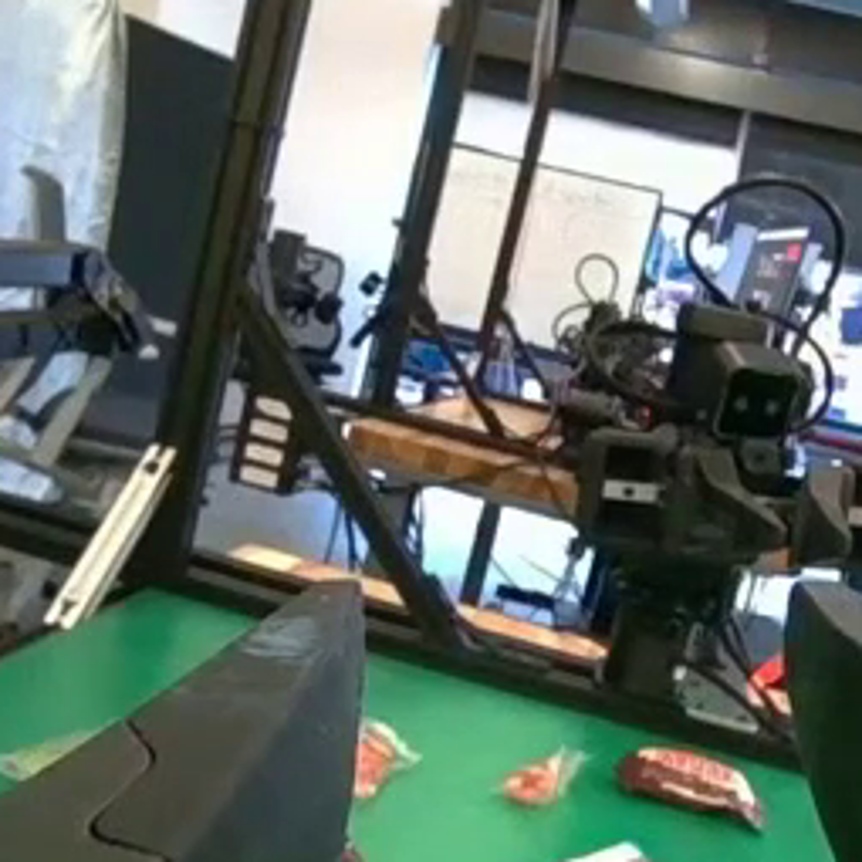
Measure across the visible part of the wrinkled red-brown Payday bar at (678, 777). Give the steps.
Actual size ≈ 8.6 cm
Edge pixels: (623, 761), (759, 802)
Size in pixels = sqrt((759 - 623)^2 + (802 - 761)^2) = 142 px
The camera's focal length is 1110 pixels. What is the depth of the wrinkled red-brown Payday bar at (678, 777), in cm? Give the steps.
Depth = focal length * actual size / size in pixels = 1110 * 8.6 / 142 = 67.2 cm
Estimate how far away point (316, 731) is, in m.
0.084
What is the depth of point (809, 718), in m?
0.102
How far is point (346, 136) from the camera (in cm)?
289.5
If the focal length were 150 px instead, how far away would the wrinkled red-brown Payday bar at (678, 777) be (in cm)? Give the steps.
Depth = focal length * actual size / size in pixels = 150 * 8.6 / 142 = 9.1 cm
